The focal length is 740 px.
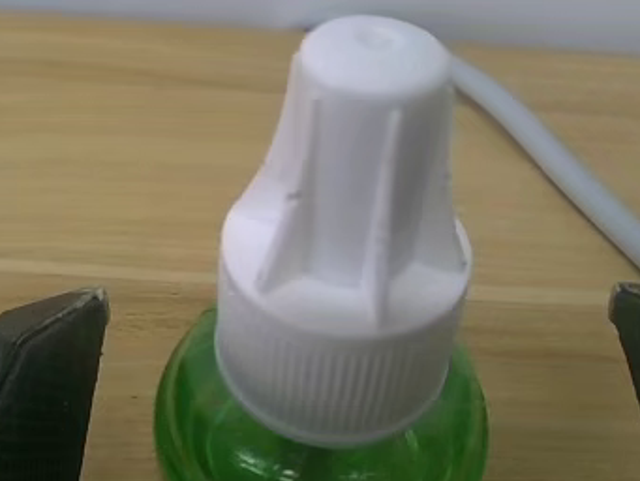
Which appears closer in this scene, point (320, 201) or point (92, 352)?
point (320, 201)

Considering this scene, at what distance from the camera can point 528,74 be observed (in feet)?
0.681

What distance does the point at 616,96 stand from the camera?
202mm

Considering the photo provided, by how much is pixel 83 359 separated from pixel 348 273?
3.6 cm

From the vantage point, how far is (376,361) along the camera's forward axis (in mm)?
68

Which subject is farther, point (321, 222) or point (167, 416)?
point (167, 416)

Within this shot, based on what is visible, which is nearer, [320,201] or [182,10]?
[320,201]

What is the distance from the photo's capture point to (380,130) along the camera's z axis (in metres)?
0.060

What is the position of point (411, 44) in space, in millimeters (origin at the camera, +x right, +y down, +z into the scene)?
(8, -17, 63)

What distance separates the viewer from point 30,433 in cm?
7.0

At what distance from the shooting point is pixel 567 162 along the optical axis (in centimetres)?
17.3

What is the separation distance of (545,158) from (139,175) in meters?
0.093

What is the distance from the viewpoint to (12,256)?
144mm

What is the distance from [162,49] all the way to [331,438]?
152 millimetres

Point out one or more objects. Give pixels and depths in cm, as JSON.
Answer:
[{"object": "green liquid bottle", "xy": [331, 440], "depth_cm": 7.7}]

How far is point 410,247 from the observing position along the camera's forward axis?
67 millimetres

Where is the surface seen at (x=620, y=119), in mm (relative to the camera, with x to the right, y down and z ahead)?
(78, -31, 194)
